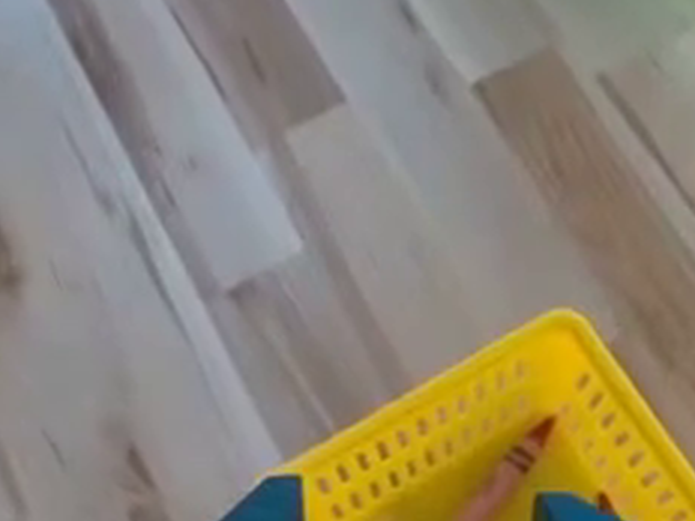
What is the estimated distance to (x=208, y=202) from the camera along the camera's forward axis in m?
0.384

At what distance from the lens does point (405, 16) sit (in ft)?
1.352

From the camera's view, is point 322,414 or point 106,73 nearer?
point 322,414

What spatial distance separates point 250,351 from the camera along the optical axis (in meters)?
0.357

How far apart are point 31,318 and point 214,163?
9.3 cm

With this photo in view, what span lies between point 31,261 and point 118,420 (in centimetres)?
7.6

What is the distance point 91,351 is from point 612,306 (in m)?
0.192

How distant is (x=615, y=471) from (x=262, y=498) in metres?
0.225

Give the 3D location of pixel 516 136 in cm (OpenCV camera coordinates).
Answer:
(6.6, -4.7, 38.4)

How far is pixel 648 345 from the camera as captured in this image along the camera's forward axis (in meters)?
0.344

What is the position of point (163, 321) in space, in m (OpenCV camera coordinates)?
(-0.069, 0.023, 0.365)

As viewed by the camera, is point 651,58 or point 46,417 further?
point 651,58

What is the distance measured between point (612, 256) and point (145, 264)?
176 millimetres

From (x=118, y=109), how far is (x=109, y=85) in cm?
1.3

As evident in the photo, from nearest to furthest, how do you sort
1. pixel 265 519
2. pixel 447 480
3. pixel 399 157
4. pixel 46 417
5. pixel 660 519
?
pixel 265 519
pixel 660 519
pixel 447 480
pixel 46 417
pixel 399 157

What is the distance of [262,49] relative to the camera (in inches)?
16.20

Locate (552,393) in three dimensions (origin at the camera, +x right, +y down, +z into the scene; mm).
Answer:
(67, 44, 315)

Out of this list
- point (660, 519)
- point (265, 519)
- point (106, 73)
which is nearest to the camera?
point (265, 519)

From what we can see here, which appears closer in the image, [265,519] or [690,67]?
[265,519]

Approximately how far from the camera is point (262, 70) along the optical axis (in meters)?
0.407

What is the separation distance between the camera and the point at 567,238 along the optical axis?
1.194ft

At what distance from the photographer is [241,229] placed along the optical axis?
37.8 centimetres

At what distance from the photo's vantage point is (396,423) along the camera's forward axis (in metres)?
0.290
